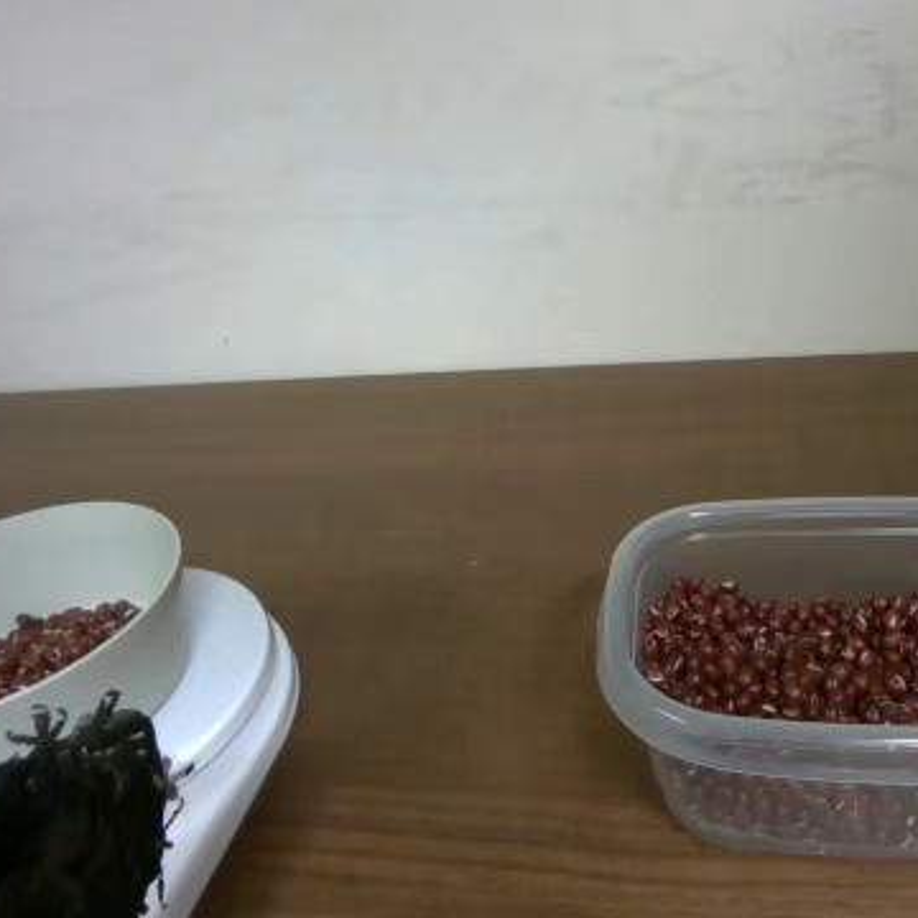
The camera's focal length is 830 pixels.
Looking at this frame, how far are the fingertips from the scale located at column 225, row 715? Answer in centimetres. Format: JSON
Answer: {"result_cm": 23.9}
